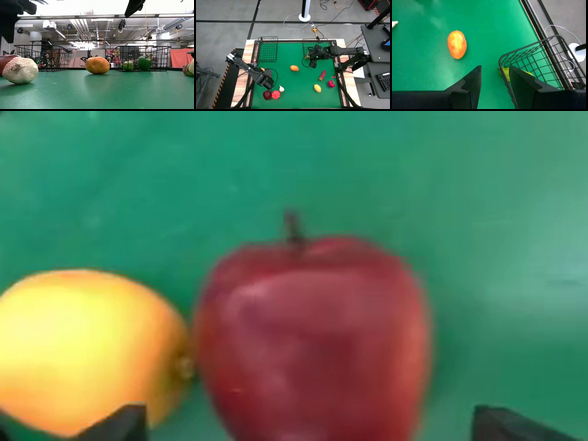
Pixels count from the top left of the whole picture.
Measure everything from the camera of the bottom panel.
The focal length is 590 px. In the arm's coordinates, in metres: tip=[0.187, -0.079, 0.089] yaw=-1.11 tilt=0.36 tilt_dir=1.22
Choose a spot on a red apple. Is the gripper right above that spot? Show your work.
Red apple: pixel (312, 358)
Spot straight below the gripper: (341, 389)
Offset right in the image: about -0.007 m
Offset up in the image: about 0.008 m
Image right, in the arm's axes = (cos(yaw), sin(yaw)) = (cos(-1.11), sin(-1.11)) = (0.445, -0.896)
Image up, in the arm's axes = (-sin(yaw), cos(yaw)) = (0.896, 0.445)
Move = offset right * image right + offset up * image up = -0.007 * (0.445, -0.896) + 0.008 * (0.896, 0.445) = (0.004, 0.010) m
Goal = tip + move = (0.187, -0.079) + (0.004, 0.010) = (0.191, -0.069) m
Length of the move = sqrt(0.004^2 + 0.010^2) = 0.011 m
Lined up (within 0.02 m)? 0.011 < 0.02, so yes
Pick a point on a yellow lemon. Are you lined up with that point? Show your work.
Yellow lemon: pixel (77, 351)
Spot straight below the gripper: (341, 389)
Offset right in the image: about -0.081 m
Offset up in the image: about 0.007 m
Image right, in the arm's axes = (cos(yaw), sin(yaw)) = (cos(-1.11), sin(-1.11)) = (0.445, -0.896)
Image up, in the arm's axes = (-sin(yaw), cos(yaw)) = (0.896, 0.445)
Move = offset right * image right + offset up * image up = -0.081 * (0.445, -0.896) + 0.007 * (0.896, 0.445) = (-0.030, 0.076) m
Goal = tip + move = (0.187, -0.079) + (-0.030, 0.076) = (0.157, -0.003) m
Length of the move = sqrt((-0.030)^2 + 0.076^2) = 0.082 m
Lined up (within 0.02 m)? 0.082 >= 0.02, so no
